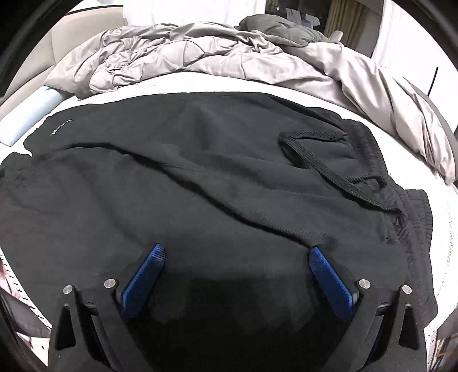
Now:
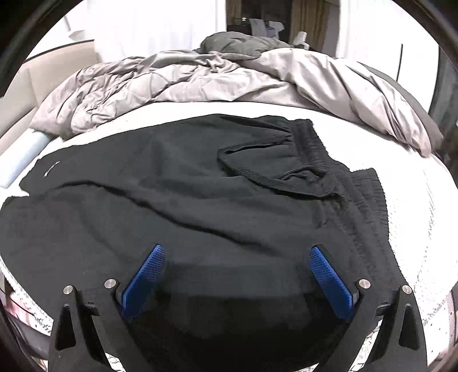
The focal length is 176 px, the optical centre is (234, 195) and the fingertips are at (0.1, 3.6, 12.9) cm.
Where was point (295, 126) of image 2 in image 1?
[348, 126]
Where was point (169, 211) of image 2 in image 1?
[226, 198]
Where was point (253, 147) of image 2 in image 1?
[312, 138]
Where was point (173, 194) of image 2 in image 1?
[230, 175]
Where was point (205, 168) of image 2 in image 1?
[264, 150]
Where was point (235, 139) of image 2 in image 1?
[290, 125]
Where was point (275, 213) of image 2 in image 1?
[348, 219]
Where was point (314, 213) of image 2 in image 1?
[377, 225]
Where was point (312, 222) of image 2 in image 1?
[376, 234]
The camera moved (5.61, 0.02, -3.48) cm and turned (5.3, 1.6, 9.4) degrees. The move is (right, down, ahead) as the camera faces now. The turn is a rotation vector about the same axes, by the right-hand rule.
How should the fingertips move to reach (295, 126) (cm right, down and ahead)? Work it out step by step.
In image 1: (348, 126)
Lens distortion: too large to triangulate
Depth ≈ 28.0 cm
Right of the camera ≈ 10.7 cm
Down from the camera ≈ -12.1 cm
Offset = (right, down, depth) − fingertips = (10.7, -12.1, 28.0) − (0.1, 3.6, 12.9) = (10.6, -15.7, 15.1) cm
Between the fingers? no
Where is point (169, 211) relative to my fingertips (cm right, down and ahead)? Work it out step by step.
In image 1: (226, 198)
Lens distortion: small
Corrected for the turn = (226, 198) rotated by (-5.3, -1.6, -9.4) degrees = (223, 216)
Parallax in x = 223 − 169 = 54 px
Pixels from centre = 223 − 234 = -11 px
Depth = (focal length × move right − pixels from centre × move ahead) / parallax = (176 × 5.61 − (-11) × (-3.48)) / 54 = (987.36 − 38.28) / 54 = 949.08 / 54 = 17.6 cm
Right of the camera ≈ -6.7 cm
Down from the camera ≈ 1.7 cm
Offset = (right, down, depth) − fingertips = (-6.7, 1.7, 17.6) − (0.1, 3.6, 12.9) = (-6.8, -1.9, 4.7) cm
Between the fingers? no
